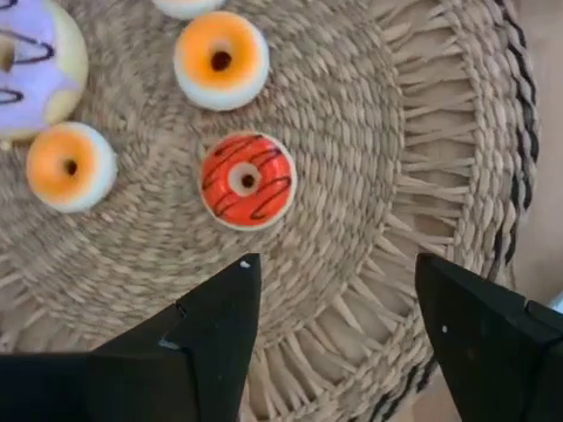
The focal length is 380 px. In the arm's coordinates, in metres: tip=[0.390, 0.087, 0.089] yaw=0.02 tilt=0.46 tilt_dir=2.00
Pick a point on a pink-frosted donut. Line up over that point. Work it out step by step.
Pink-frosted donut: at (8, 65)
Going straight down, the gripper lands at: (364, 254)
Offset right in the image ≈ -0.184 m
Offset up in the image ≈ 0.100 m
Image right, in the arm's axes = (cos(yaw), sin(yaw)) = (cos(0.02), sin(0.02)) = (1.000, 0.020)
Image up, in the arm's axes = (-sin(yaw), cos(yaw)) = (-0.020, 1.000)
Move = offset right * image right + offset up * image up = -0.184 * (1.000, 0.020) + 0.100 * (-0.020, 1.000) = (-0.186, 0.096) m
New position = tip + move = (0.390, 0.087) + (-0.186, 0.096) = (0.204, 0.183) m
Length of the move = sqrt((-0.186)^2 + 0.096^2) = 0.209 m
Lined up before moving (within 0.02 m)? 0.209 >= 0.02, so no
